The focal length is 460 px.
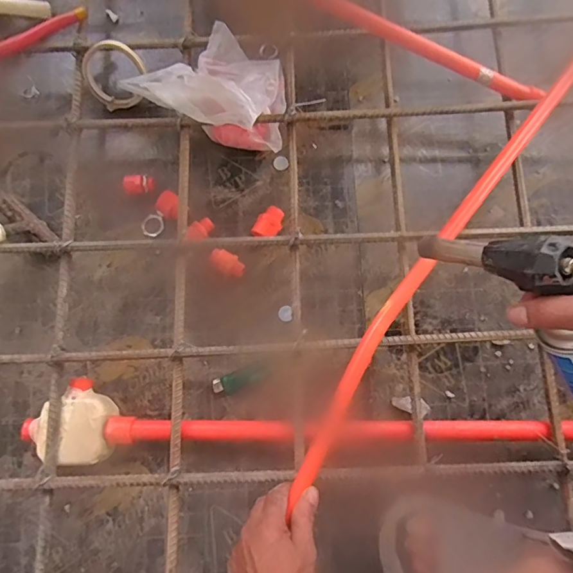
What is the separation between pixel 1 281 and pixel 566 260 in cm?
69.9

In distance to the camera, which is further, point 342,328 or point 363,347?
point 342,328

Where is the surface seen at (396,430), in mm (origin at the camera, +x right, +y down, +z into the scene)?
(136, 178, 565)

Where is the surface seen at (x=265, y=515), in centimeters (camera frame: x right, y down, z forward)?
(-2.2, 23.8, 47.4)

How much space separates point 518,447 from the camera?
57.2cm

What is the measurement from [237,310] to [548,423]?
0.424 meters

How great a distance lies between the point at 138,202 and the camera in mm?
677

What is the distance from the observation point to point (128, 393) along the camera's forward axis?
627 mm

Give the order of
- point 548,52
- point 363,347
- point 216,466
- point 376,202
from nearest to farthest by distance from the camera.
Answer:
point 363,347 < point 216,466 < point 376,202 < point 548,52

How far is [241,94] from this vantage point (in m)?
0.570

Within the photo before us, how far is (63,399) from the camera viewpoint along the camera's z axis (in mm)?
577

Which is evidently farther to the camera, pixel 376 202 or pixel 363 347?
pixel 376 202

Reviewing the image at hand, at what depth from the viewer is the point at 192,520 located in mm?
610

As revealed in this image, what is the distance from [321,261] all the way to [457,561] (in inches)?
15.56

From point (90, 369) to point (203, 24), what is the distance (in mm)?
567

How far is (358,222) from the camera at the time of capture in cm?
66.7

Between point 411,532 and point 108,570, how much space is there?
1.260 ft

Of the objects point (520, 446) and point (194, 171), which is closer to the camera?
point (520, 446)

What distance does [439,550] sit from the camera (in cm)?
49.7

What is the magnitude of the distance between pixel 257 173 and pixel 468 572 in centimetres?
56.3

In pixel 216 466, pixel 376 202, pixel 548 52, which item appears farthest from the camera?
pixel 548 52

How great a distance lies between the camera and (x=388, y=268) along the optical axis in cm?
65.3

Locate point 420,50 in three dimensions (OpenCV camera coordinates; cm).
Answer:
(17.3, -30.5, 58.8)
